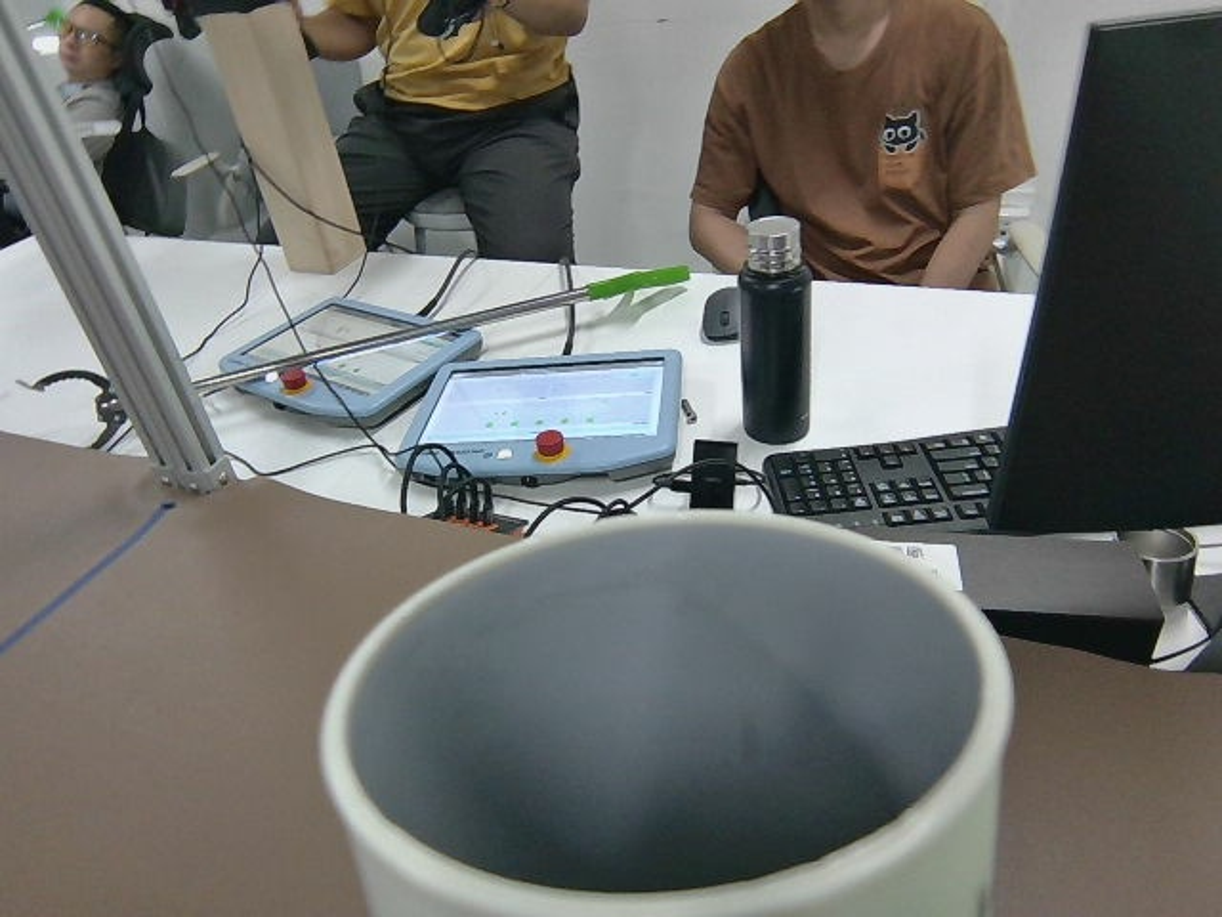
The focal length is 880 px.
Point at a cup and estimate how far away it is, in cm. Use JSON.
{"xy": [711, 711], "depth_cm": 15.0}
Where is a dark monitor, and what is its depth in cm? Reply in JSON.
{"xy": [1114, 440], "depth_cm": 53.2}
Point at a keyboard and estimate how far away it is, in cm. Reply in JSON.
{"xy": [930, 482], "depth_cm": 81.5}
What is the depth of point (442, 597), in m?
0.133
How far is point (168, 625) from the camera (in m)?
0.651
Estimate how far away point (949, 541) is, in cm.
68.0
